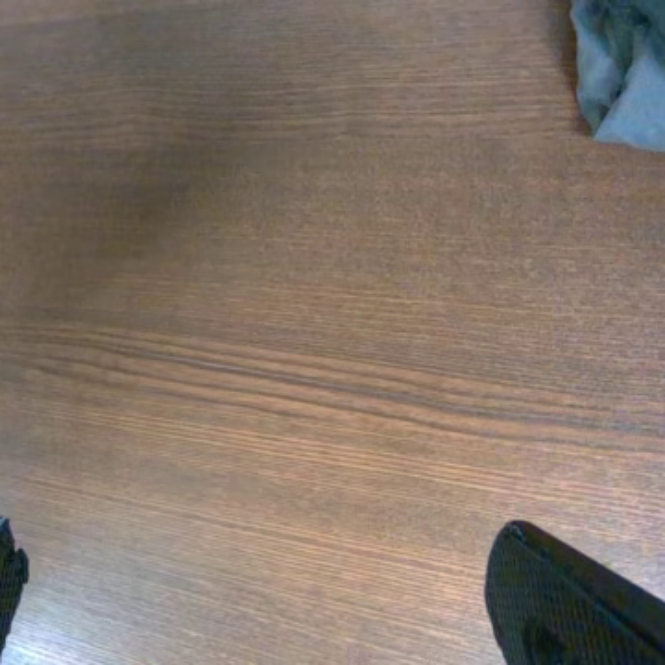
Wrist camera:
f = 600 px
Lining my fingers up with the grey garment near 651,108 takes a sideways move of 19.3 cm to the right.
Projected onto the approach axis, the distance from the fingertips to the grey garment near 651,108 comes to 23.9 cm.
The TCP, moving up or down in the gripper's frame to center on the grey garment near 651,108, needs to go 5.0 cm up.
